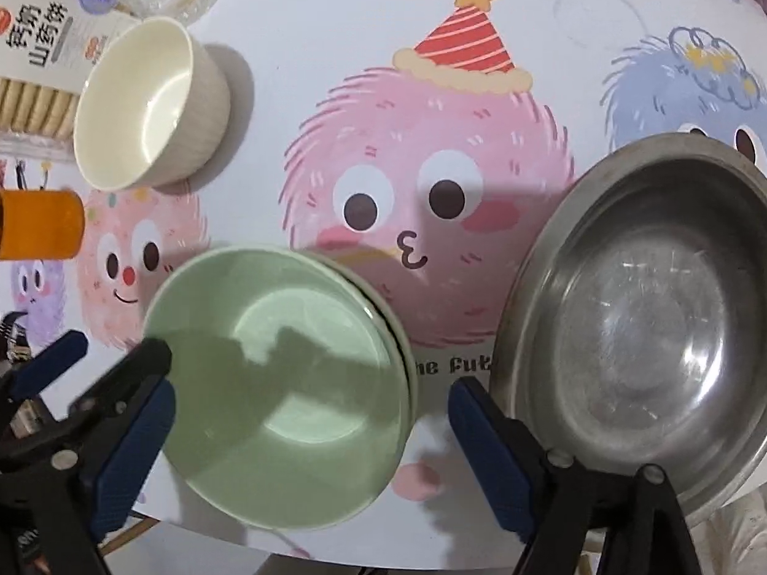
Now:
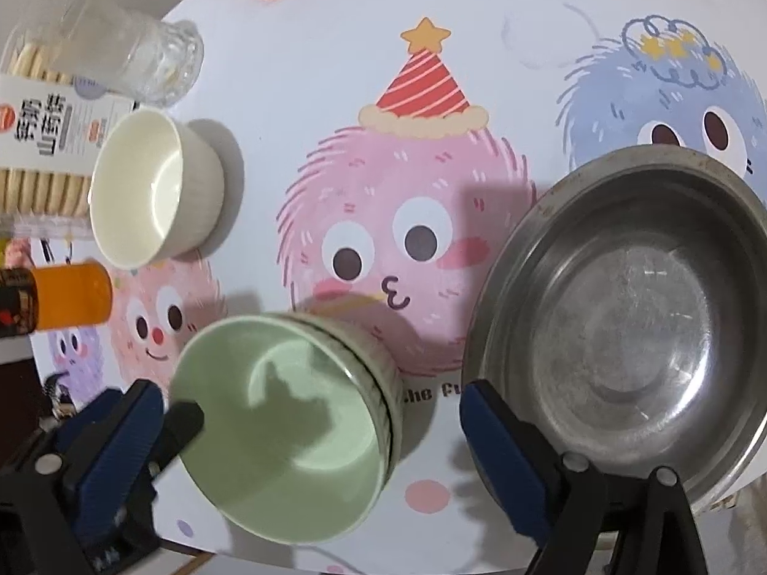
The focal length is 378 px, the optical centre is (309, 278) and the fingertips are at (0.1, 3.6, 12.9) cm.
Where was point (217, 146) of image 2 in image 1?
[228, 72]
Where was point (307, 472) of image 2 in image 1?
[291, 444]
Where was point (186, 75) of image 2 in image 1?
out of view
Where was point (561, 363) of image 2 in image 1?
[579, 352]
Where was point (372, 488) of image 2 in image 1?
[375, 470]
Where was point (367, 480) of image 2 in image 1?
[365, 459]
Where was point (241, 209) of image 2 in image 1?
[243, 144]
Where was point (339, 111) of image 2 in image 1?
[371, 53]
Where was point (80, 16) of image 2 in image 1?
out of view
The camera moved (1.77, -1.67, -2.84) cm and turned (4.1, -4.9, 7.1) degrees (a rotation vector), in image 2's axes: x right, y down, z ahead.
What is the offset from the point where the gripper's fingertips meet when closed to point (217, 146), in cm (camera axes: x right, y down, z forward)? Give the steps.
Match in image 1: (228, 72)
Lens distortion: too large to triangulate
Depth by eye ≈ 27.0 cm
Right of the camera ≈ -7.0 cm
Down from the camera ≈ -10.0 cm
From the fingertips = (right, down, depth) - fingertips = (-7.0, -10.0, 27.0) - (0.1, 3.6, 12.9) = (-7.1, -13.6, 14.1) cm
Between the fingers? no
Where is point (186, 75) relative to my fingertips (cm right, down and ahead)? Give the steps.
Match in image 1: out of view, so can't triangulate
Depth by eye ≈ 27.1 cm
Right of the camera ≈ -10.2 cm
Down from the camera ≈ -16.8 cm
From the fingertips = (right, down, depth) - fingertips = (-10.2, -16.8, 27.1) - (0.1, 3.6, 12.9) = (-10.3, -20.4, 14.2) cm
Between the fingers? no
